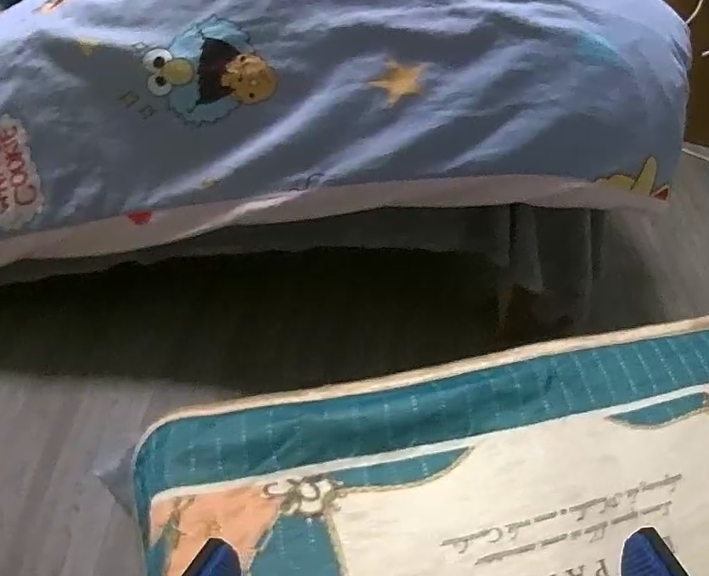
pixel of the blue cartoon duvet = 230,68
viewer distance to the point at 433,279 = 81 centimeters
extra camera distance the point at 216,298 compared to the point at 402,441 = 49 centimeters
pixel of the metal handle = can't see any metal handle
